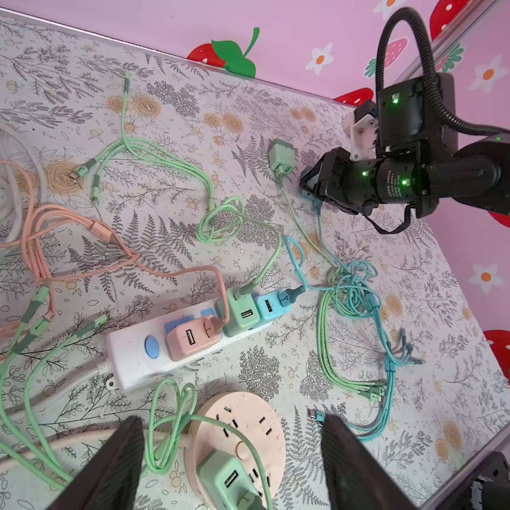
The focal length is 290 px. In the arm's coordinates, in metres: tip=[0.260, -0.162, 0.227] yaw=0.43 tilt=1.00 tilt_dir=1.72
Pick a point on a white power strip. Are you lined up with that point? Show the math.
White power strip: pixel (134, 367)
Where the gripper would land if lowered straight down: (138, 429)
Gap right in the image ~ -0.014 m
Gap up in the image ~ 0.048 m
Image right, in the arm's axes = (cos(yaw), sin(yaw)) = (cos(0.43), sin(0.43)) = (0.909, 0.417)
Image up, in the arm's axes = (-sin(yaw), cos(yaw)) = (-0.417, 0.909)
Move = gap right * image right + gap up * image up = -0.014 * (0.909, 0.417) + 0.048 * (-0.417, 0.909) = (-0.033, 0.038) m
Target = tip + move = (0.260, -0.162) + (-0.033, 0.038) = (0.227, -0.124) m
Length of the move = sqrt((-0.033)**2 + 0.038**2) = 0.050 m
Lined up (within 0.02 m)? 0.050 >= 0.02, so no
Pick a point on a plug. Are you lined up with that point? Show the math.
Plug: pixel (194, 335)
Where the gripper would land if lowered straight down: (138, 429)
Gap right in the image ~ 0.027 m
Gap up in the image ~ 0.069 m
Image right, in the arm's axes = (cos(yaw), sin(yaw)) = (cos(0.43), sin(0.43)) = (0.909, 0.417)
Image up, in the arm's axes = (-sin(yaw), cos(yaw)) = (-0.417, 0.909)
Move = gap right * image right + gap up * image up = 0.027 * (0.909, 0.417) + 0.069 * (-0.417, 0.909) = (-0.004, 0.074) m
Target = tip + move = (0.260, -0.162) + (-0.004, 0.074) = (0.256, -0.088) m
Length of the move = sqrt((-0.004)**2 + 0.074**2) = 0.074 m
Lined up (within 0.02 m)? 0.074 >= 0.02, so no
